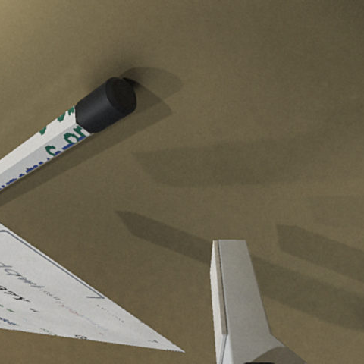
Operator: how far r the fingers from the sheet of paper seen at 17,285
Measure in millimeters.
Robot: 176
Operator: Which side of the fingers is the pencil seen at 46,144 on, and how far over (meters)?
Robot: 0.013 to the left
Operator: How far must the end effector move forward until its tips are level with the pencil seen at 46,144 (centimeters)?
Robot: 1.2
